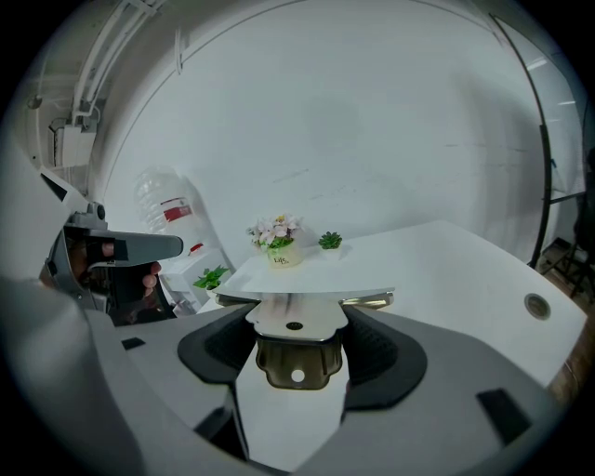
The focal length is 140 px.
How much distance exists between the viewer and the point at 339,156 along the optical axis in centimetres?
50.1

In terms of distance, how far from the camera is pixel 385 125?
1.375ft

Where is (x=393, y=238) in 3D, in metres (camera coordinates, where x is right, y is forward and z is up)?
(0.336, 0.448, -0.009)

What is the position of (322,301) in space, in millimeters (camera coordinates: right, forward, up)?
(18, 108, -54)

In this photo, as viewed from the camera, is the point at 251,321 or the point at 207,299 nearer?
the point at 251,321

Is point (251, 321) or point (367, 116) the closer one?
point (251, 321)

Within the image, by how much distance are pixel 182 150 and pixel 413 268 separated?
117.9cm

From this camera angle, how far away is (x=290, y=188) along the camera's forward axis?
22.90 inches

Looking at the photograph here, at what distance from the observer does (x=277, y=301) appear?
0.354ft

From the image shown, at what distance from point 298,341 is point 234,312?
1.95 inches

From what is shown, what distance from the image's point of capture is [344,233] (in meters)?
0.597

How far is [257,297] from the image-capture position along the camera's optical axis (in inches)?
4.40

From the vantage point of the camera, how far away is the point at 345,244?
1.698ft

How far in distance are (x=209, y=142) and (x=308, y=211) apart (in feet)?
2.056

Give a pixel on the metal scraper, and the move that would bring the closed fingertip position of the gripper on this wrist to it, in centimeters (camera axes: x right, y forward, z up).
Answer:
[301, 299], offset (0.9, 0.3, 0.0)

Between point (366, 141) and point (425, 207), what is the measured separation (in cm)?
37.7

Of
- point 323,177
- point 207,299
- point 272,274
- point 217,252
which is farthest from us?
point 217,252

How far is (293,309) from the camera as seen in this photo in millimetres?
99
